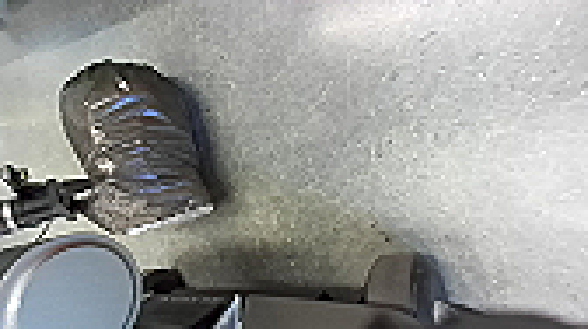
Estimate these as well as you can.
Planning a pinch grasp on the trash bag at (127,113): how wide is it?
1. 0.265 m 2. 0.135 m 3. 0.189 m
3
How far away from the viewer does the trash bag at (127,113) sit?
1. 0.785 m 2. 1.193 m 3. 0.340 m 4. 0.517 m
4
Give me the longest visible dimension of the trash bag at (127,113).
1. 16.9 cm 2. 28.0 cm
2
